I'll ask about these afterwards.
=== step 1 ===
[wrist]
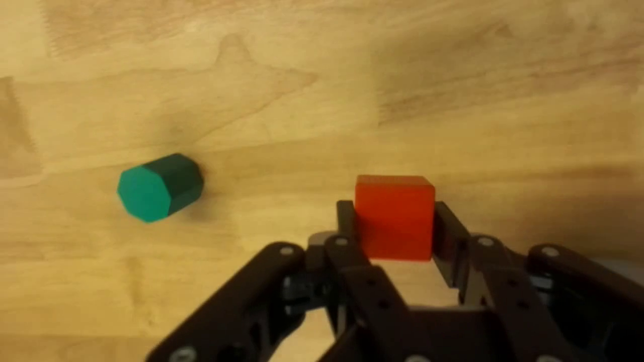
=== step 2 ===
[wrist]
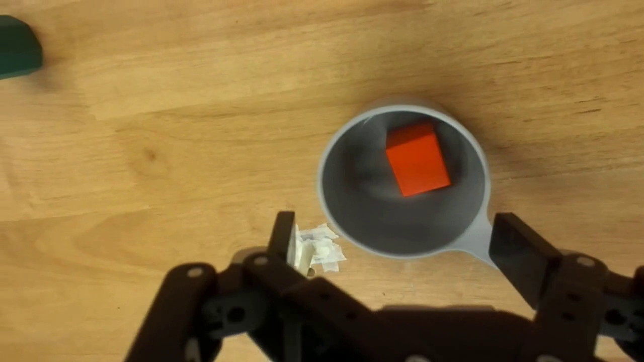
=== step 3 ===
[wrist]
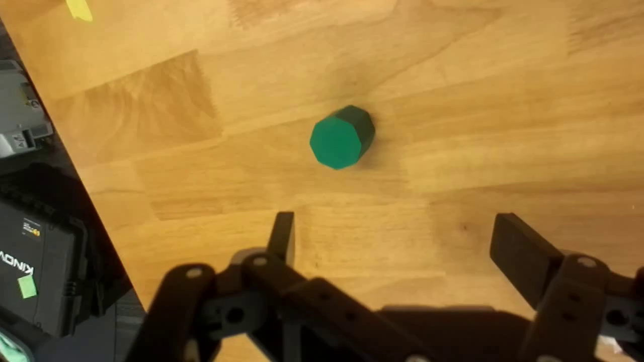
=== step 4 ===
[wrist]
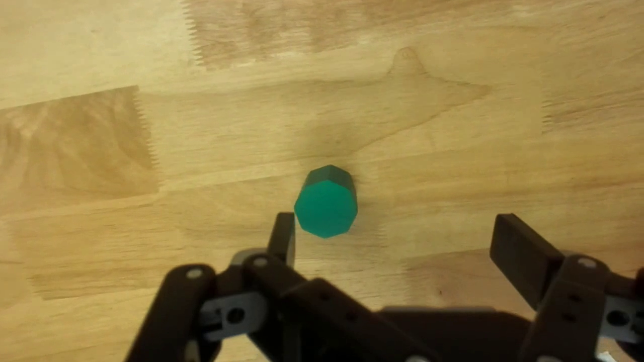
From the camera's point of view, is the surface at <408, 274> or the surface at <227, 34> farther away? surface at <408, 274>
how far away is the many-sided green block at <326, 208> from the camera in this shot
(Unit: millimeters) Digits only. 227
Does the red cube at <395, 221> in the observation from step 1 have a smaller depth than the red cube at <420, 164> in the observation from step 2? Yes.
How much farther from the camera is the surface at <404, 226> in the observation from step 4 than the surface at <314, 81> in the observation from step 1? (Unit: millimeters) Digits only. 45
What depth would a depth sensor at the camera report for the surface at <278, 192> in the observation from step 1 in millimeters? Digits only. 251
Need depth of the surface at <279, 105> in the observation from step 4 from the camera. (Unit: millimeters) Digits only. 250
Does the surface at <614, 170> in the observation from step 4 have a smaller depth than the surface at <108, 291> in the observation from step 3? Yes.
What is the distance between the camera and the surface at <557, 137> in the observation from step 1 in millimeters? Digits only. 202
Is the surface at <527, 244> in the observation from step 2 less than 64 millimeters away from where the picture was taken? No.
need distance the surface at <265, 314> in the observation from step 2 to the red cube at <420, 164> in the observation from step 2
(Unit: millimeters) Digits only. 126
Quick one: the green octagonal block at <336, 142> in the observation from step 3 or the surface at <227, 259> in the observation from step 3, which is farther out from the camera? surface at <227, 259> in the observation from step 3
